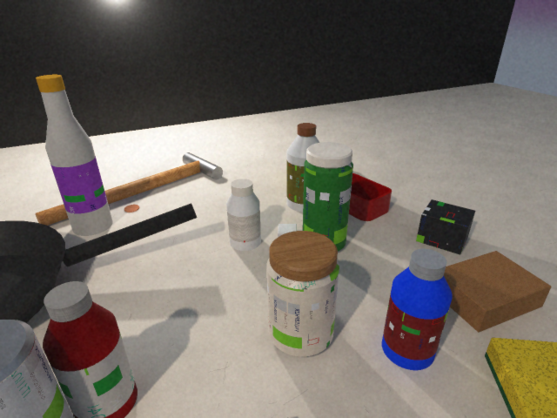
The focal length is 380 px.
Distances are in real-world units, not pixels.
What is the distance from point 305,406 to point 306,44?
103.6 cm

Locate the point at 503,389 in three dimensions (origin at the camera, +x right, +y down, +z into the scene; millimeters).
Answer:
(205, 165, 346)

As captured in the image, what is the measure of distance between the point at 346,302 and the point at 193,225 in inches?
11.03

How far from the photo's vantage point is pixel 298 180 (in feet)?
2.03

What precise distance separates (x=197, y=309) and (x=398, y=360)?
229 millimetres

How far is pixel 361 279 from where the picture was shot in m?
0.49

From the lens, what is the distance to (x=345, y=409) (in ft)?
1.11

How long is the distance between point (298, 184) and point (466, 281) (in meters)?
0.29

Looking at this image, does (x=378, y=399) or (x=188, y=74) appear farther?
(x=188, y=74)

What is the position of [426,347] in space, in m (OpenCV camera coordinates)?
(0.140, 0.131, 0.358)

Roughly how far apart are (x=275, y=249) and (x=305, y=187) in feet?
0.55

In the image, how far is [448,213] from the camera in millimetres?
542

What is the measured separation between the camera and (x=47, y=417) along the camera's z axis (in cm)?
27.2

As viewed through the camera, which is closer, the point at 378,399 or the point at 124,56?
the point at 378,399

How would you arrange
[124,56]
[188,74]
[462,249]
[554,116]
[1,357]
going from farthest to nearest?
[554,116] > [188,74] > [124,56] > [462,249] > [1,357]

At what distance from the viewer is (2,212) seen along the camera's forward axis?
65.4cm

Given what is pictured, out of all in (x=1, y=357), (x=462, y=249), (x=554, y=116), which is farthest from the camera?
(x=554, y=116)

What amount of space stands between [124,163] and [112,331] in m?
0.61

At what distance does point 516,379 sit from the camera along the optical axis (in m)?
0.33

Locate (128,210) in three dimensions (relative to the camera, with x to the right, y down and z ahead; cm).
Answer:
(-25.8, 0.2, 65.1)

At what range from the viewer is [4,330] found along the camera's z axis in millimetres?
264

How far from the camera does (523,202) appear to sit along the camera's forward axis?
0.67 meters

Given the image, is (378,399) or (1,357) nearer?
(1,357)
